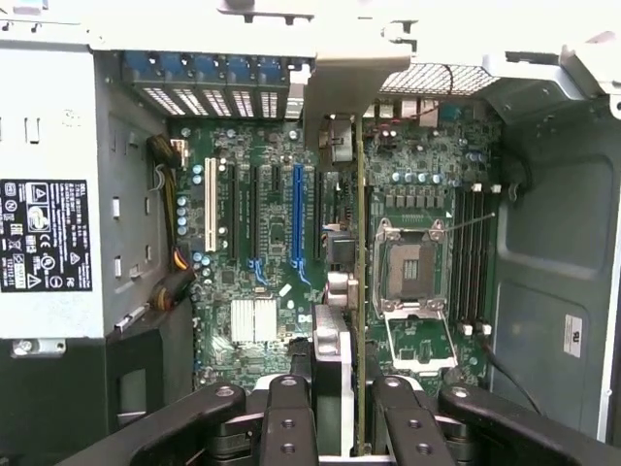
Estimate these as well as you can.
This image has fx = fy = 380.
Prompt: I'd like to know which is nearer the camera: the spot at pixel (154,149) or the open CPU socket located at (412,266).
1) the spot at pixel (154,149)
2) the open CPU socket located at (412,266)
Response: 1)

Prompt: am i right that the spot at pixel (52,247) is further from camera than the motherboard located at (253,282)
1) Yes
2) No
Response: 2)

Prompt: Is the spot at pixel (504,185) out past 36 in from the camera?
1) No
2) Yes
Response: 1)

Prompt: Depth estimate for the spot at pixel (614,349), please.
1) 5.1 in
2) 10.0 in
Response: 2)

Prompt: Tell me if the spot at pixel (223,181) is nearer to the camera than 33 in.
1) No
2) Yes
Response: 2)

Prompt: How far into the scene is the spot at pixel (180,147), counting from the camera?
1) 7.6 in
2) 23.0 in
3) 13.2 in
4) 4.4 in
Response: 3)

